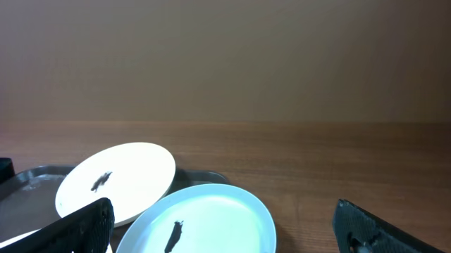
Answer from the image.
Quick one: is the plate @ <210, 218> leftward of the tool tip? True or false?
true
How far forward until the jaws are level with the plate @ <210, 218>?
The remaining forward travel before the fingers are even with the plate @ <210, 218> is 6.2 in.
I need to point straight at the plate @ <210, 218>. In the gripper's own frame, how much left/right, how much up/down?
The in-plane displacement from the gripper axis to the plate @ <210, 218> amounts to 0.7 in left and 6.8 in down.
